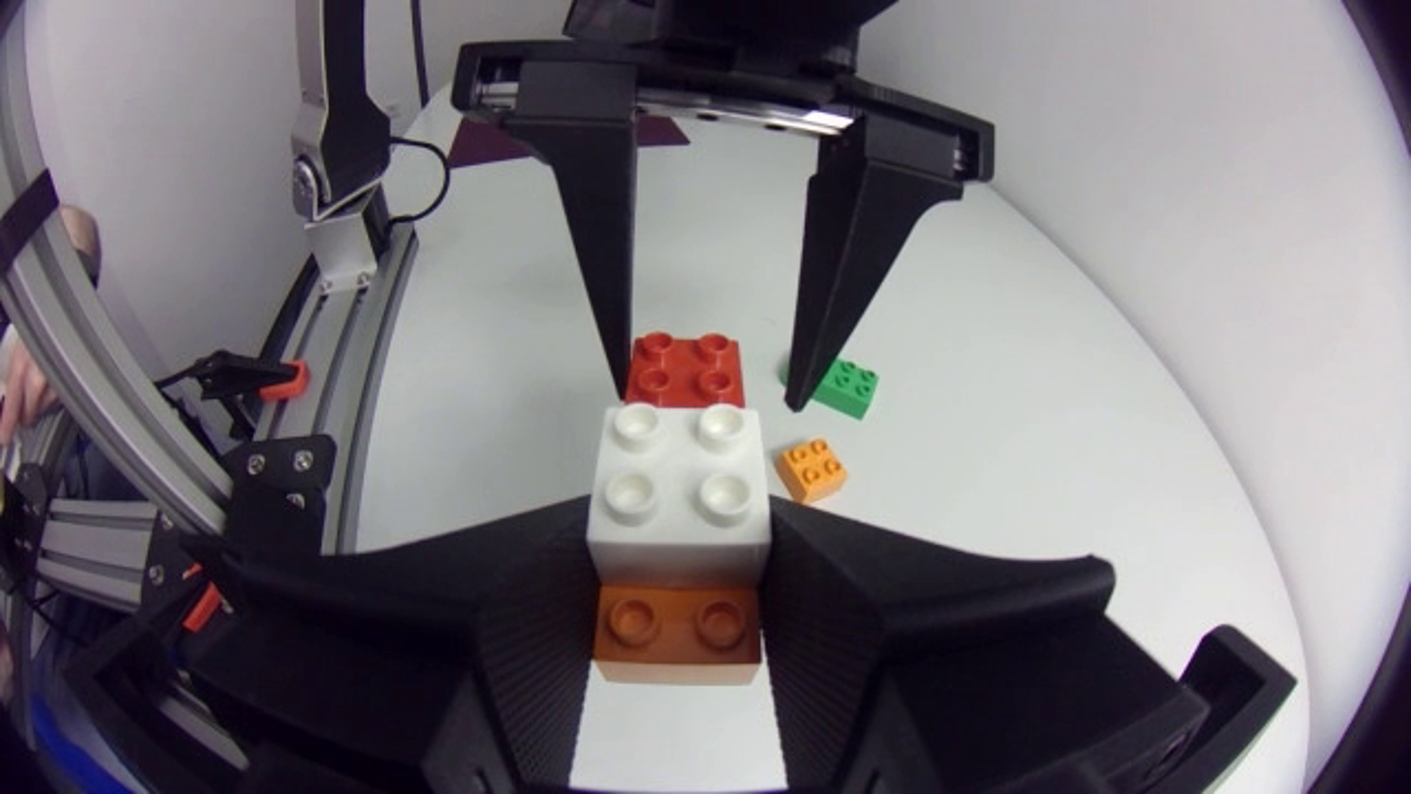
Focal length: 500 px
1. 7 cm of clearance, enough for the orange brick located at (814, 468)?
yes
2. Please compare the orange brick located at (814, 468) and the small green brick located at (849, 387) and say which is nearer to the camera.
the orange brick
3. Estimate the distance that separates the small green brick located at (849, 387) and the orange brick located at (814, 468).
81 mm
